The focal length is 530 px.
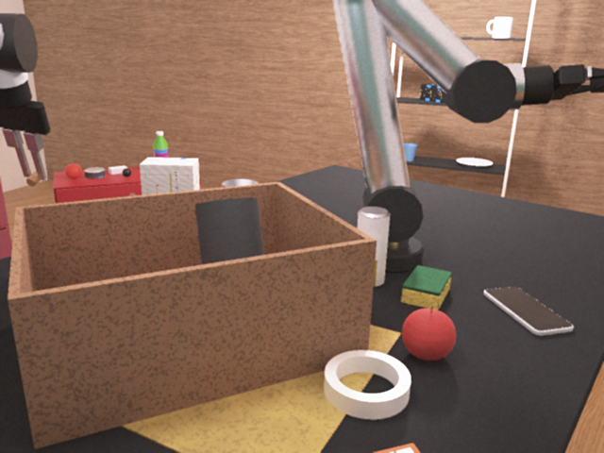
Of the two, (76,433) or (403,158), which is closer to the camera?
(76,433)

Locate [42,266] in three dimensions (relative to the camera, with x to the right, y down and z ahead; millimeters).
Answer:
(-376, 58, 763)

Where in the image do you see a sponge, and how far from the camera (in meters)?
(426,287), 0.845 meters

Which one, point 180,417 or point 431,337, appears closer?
point 180,417

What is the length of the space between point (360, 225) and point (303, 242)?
0.118 m

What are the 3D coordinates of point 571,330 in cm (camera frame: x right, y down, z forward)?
(40.3, 15.6, 78.6)

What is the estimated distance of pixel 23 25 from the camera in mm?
945

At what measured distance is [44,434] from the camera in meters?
0.535

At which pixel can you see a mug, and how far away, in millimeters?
[228,229], 679 millimeters

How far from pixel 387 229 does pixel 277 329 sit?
33.3 centimetres

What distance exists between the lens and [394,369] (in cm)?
64.4

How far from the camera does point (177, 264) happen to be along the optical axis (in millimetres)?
855

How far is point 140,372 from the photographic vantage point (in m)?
0.560

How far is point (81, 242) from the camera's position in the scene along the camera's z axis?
0.777 m

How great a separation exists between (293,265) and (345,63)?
1.473 ft

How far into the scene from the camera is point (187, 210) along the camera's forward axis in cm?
83.3

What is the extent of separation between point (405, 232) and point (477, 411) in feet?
1.311

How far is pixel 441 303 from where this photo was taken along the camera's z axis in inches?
33.62

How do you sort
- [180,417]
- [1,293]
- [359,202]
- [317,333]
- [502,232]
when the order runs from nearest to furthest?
1. [180,417]
2. [317,333]
3. [1,293]
4. [502,232]
5. [359,202]

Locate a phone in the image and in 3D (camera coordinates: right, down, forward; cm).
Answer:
(528,311), at (35.7, 13.4, 82.6)
